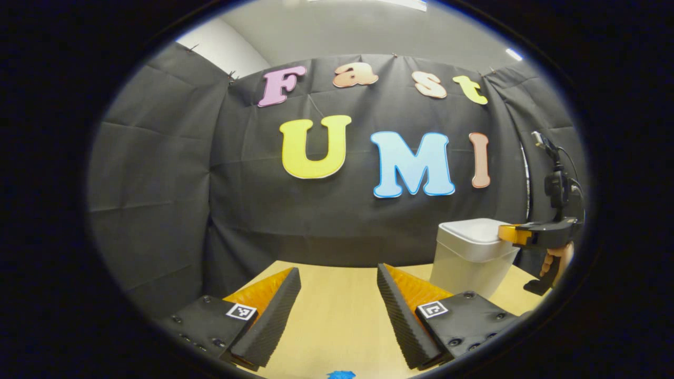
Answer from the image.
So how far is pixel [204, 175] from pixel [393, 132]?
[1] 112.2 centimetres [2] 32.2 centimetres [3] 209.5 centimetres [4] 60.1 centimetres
1
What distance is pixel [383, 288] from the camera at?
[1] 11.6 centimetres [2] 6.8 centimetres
1
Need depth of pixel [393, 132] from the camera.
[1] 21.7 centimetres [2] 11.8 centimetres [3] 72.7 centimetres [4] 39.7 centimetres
3
